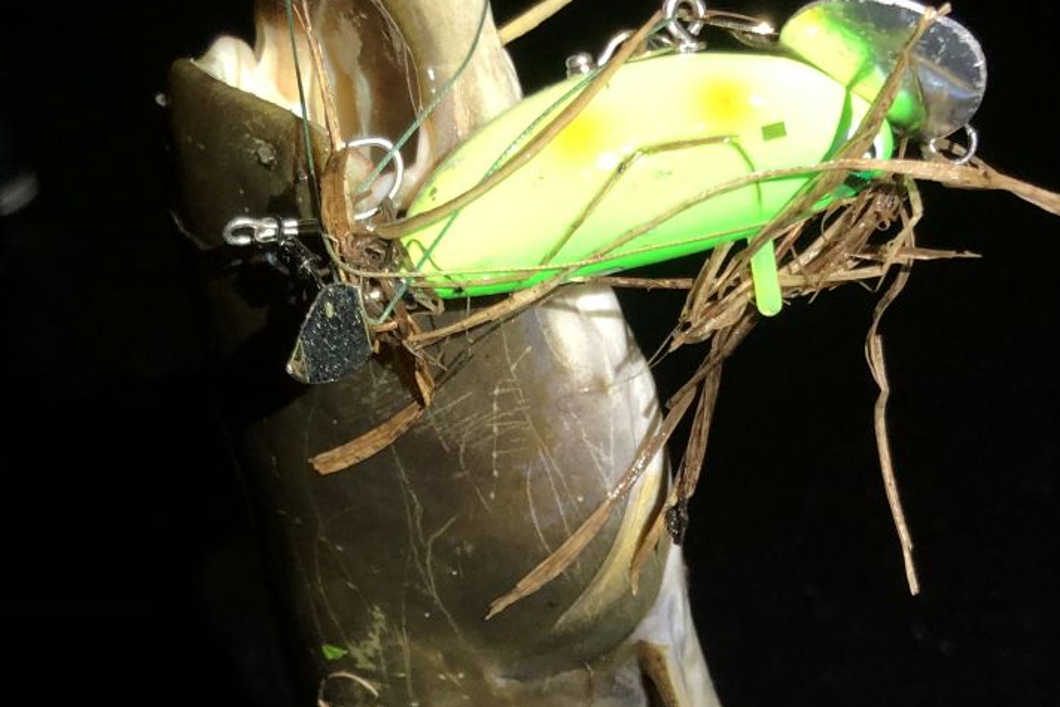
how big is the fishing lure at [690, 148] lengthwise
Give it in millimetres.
81 millimetres

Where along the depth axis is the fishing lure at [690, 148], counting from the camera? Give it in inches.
13.5 inches

